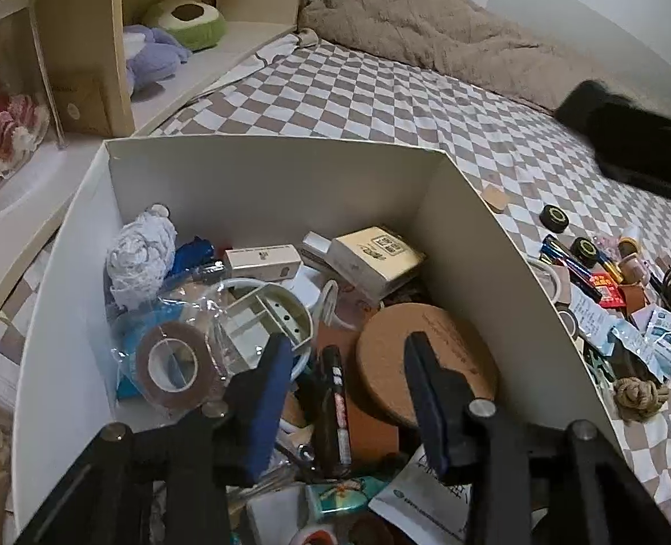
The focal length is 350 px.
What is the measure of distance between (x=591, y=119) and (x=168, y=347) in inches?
7.99

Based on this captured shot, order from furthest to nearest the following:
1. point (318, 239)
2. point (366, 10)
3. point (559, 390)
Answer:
point (366, 10) > point (318, 239) > point (559, 390)

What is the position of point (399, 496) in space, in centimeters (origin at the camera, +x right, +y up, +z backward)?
(2.9, -10.6, -13.9)

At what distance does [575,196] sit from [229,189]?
23.88 inches

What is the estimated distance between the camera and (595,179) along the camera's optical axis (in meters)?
0.601

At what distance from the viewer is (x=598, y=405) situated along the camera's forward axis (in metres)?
0.137

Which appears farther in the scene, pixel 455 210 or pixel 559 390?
pixel 455 210

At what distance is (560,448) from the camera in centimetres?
6.3

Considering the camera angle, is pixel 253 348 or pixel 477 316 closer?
pixel 253 348

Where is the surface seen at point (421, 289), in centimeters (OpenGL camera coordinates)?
(7.3, -1.5, -29.3)

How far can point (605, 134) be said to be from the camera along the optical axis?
0.069 meters

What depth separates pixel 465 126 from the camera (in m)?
0.615

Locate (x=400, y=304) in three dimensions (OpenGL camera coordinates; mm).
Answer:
(45, -22, -242)

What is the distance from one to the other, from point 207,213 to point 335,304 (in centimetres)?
12.0

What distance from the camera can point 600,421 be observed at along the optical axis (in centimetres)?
13.4

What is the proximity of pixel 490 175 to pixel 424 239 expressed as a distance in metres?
0.311

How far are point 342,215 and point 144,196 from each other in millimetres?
161

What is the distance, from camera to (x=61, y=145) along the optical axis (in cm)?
30.6

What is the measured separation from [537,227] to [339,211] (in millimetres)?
339

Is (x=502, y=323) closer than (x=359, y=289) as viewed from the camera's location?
Yes

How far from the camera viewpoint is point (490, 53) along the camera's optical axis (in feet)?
2.551

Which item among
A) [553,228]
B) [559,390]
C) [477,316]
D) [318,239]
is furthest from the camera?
[553,228]

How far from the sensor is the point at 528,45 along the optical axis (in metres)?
0.783
